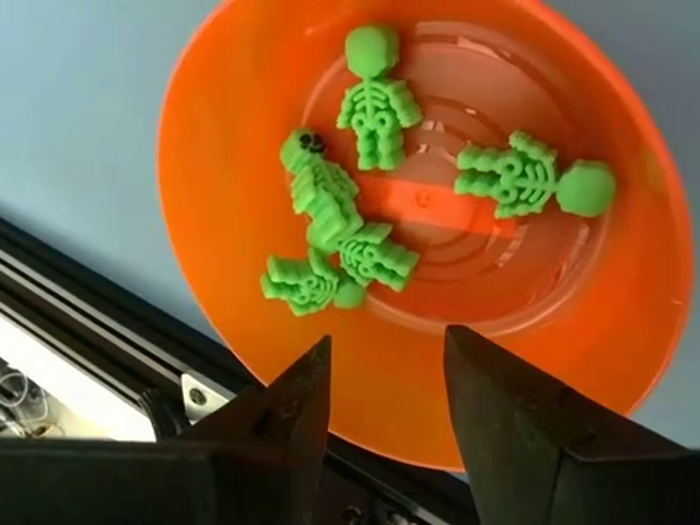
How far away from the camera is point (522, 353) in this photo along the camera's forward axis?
0.446ft

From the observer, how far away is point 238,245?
0.457 ft

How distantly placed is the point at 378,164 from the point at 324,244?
2.9 centimetres

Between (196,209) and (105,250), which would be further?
(105,250)

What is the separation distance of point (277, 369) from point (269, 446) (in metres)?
0.09

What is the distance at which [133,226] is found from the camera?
0.698 feet

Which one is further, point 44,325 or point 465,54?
point 44,325

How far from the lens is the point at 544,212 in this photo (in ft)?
0.40

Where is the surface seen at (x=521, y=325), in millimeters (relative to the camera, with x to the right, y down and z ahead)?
(49, 18, 137)

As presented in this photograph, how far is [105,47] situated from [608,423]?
0.19m

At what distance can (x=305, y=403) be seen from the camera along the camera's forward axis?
0.07 meters

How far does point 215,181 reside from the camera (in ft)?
0.42

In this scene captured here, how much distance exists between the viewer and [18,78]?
19.9cm

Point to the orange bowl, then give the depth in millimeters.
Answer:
(620, 190), 106 millimeters

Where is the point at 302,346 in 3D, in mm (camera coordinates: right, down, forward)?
(-15, 27, 150)

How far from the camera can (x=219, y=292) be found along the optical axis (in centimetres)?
13.8

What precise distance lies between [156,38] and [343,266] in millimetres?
98
